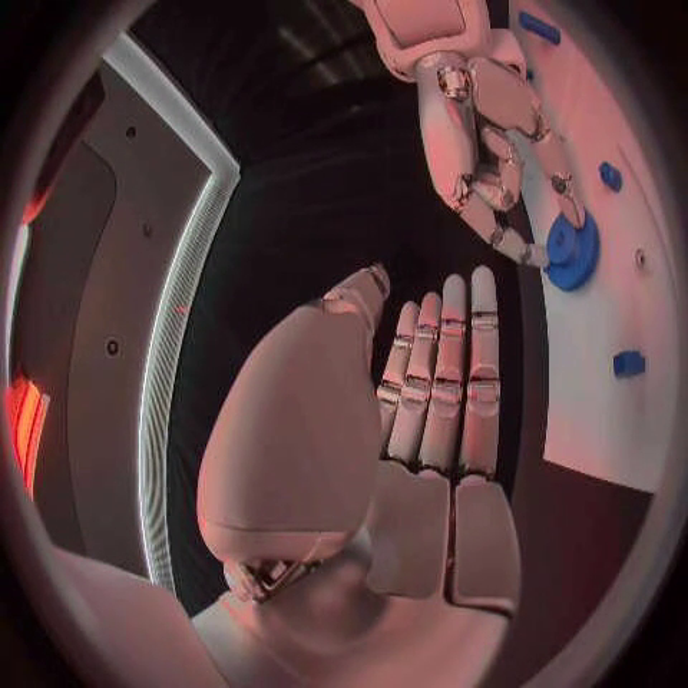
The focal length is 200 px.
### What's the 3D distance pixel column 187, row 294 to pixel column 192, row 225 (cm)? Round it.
Roughly 44 centimeters

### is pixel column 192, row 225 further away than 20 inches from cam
Yes

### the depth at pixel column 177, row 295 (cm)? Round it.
Roughly 109 centimeters

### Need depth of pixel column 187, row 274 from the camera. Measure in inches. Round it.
Roughly 45 inches

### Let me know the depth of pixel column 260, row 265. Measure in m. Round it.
Roughly 0.94 meters

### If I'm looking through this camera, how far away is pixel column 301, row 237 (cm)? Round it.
Roughly 87 centimeters

